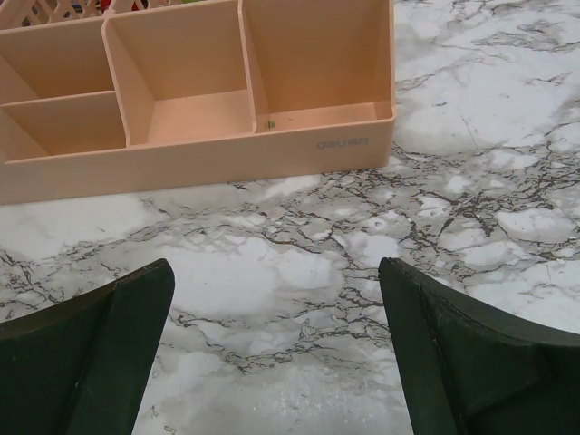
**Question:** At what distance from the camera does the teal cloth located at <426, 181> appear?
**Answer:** I'd need a view that shows the teal cloth, and this one doesn't.

**Question:** Does the photo show a peach desk organiser? Answer yes or no.
**Answer:** Yes.

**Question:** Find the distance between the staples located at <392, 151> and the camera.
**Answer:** I can't see the staples here.

**Question:** How far does the camera sit from the spot at pixel <474, 249>?
**Answer:** About 200 millimetres.

